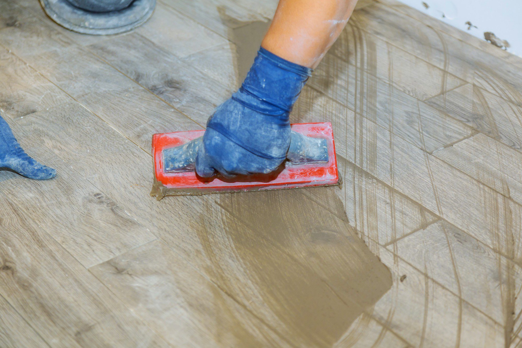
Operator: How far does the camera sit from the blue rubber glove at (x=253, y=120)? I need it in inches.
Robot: 32.0
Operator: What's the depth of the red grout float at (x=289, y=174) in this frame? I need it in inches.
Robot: 35.7
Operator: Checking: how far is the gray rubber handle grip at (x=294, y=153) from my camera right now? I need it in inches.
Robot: 35.1
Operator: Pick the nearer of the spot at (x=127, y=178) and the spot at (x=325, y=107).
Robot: spot at (x=127, y=178)
